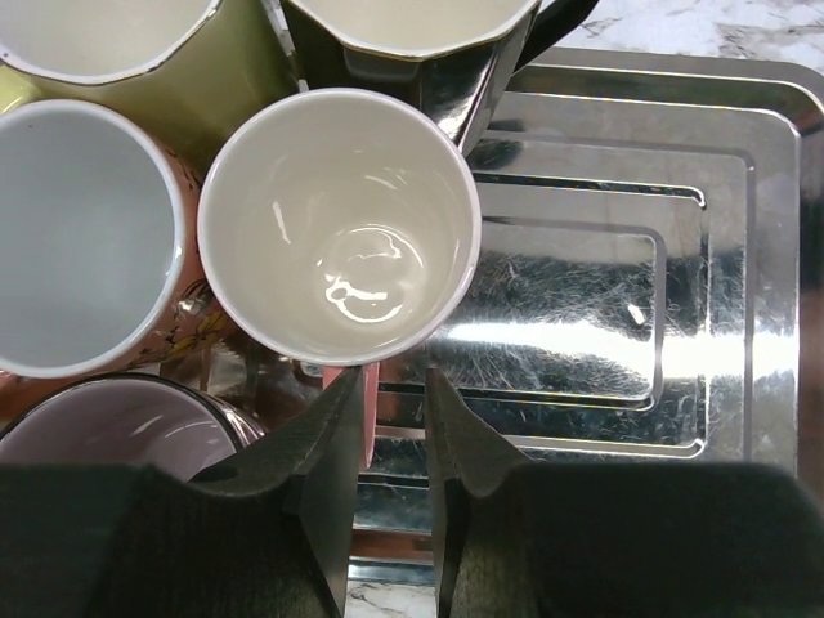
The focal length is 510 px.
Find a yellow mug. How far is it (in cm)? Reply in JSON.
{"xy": [193, 89], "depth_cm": 15.5}
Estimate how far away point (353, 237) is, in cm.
18.7
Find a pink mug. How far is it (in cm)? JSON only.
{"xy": [340, 227], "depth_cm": 18.3}
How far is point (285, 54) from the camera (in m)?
0.20
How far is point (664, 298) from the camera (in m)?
0.25
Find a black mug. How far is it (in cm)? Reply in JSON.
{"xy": [426, 66], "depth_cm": 13.9}
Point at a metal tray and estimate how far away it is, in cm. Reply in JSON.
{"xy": [721, 259], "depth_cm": 24.8}
